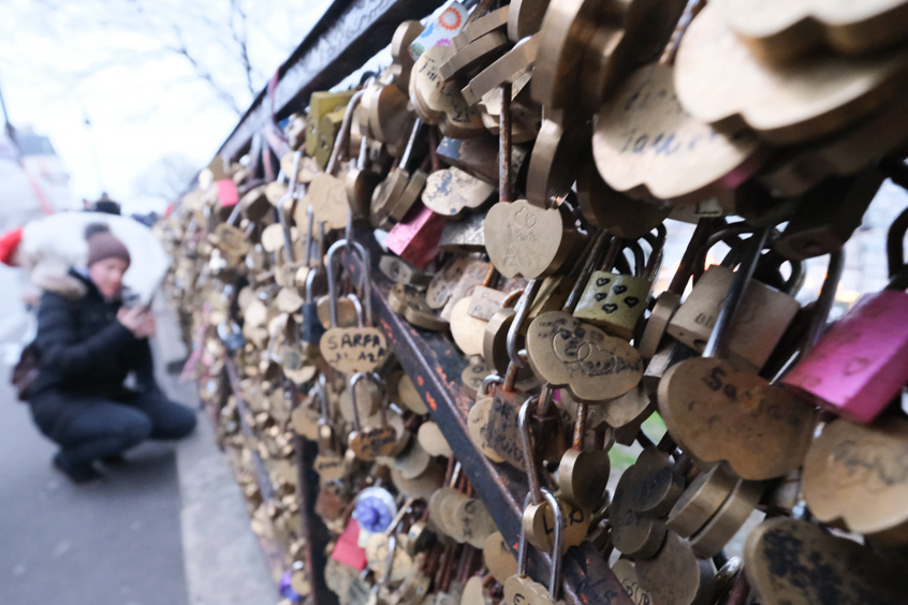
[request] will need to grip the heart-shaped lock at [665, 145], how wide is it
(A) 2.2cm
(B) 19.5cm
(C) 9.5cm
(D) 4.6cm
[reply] D
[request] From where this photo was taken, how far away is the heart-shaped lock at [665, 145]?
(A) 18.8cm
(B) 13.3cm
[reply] A
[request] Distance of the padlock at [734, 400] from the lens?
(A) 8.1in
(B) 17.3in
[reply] A
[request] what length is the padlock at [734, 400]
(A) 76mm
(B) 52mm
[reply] A
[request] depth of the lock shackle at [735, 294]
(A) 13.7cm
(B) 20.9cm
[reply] B
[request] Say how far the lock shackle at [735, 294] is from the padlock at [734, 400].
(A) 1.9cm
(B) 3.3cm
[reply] B
